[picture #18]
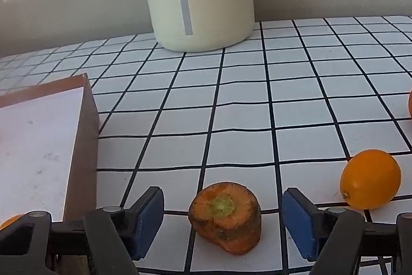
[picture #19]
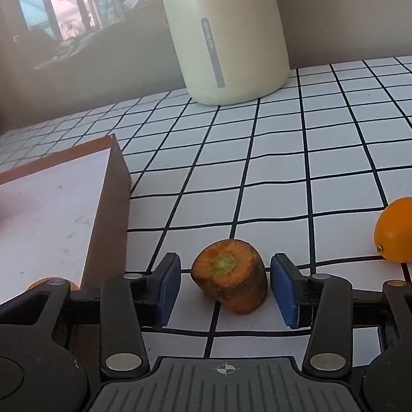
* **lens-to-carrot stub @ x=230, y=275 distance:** 14.5 cm
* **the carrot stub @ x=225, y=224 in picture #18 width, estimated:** 3.6 cm
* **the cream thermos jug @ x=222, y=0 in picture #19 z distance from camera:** 33.3 cm
